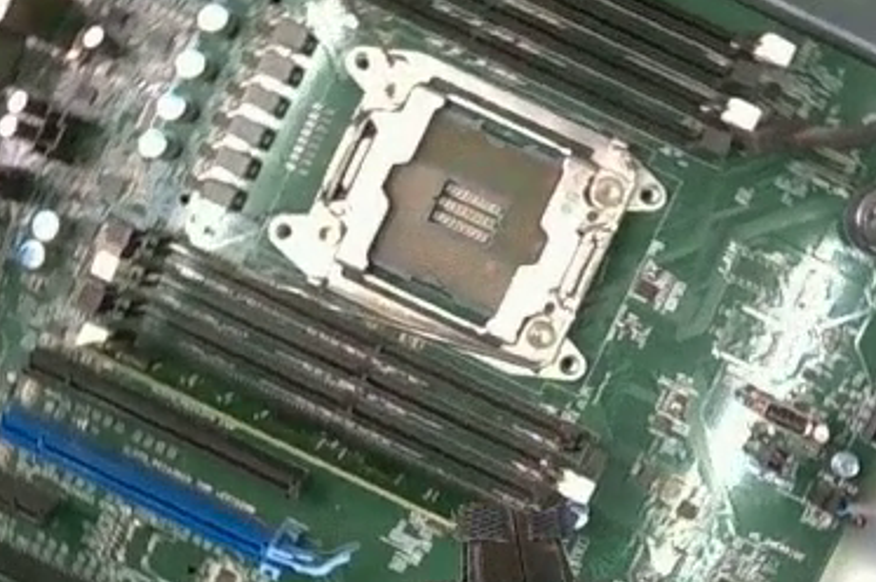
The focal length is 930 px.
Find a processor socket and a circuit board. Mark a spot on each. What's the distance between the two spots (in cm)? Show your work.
Processor socket: pixel (470, 207), depth ≈ 27.8 cm
Circuit board: pixel (752, 334), depth ≈ 27.8 cm
Offset in the image plane ≈ 9.3 cm
Depth offset = 27.8 - 27.8 = 0.0 cm
Straight-line distance = √(offset in the image plane² + depth offset²) = √(9.3² + 0.0²) = 9.3 cm
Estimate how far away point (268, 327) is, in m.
0.28
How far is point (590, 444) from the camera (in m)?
0.27
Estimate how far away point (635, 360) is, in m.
0.28
